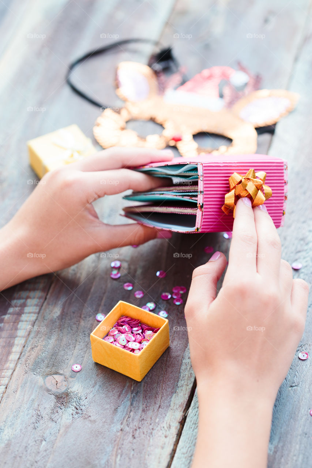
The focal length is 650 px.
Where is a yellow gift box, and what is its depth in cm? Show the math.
Position in the image: (123, 354)
Endpoints: (93, 354), (168, 330)
Apparent span = sqrt((168 - 93)^2 + (354 - 330)^2) = 79 px
True span ≈ 5.7 cm
Depth = focal length * true span / apparent span = 650 * 5.7 / 79 = 46.9 cm
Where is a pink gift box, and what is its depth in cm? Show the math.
Position in the image: (214, 192)
Endpoints: (126, 212), (286, 175)
Apparent span = sqrt((286 - 126)^2 + (212 - 175)^2) = 164 px
True span ≈ 12.3 cm
Depth = focal length * true span / apparent span = 650 * 12.3 / 164 = 48.8 cm
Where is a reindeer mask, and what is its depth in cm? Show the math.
Position in the image: (193, 109)
Endpoints: (100, 115), (294, 106)
Apparent span = sqrt((294 - 100)^2 + (115 - 106)^2) = 194 px
True span ≈ 20.1 cm
Depth = focal length * true span / apparent span = 650 * 20.1 / 194 = 67.3 cm
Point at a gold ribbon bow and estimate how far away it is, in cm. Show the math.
Position in the image: (246, 190)
Endpoints: (222, 207), (265, 180)
Apparent span = sqrt((265 - 222)^2 + (207 - 180)^2) = 51 px
True span ≈ 3.7 cm
Depth = focal length * true span / apparent span = 650 * 3.7 / 51 = 47.2 cm
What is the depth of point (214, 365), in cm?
43.6
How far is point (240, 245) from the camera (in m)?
0.45
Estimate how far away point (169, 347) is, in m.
0.49
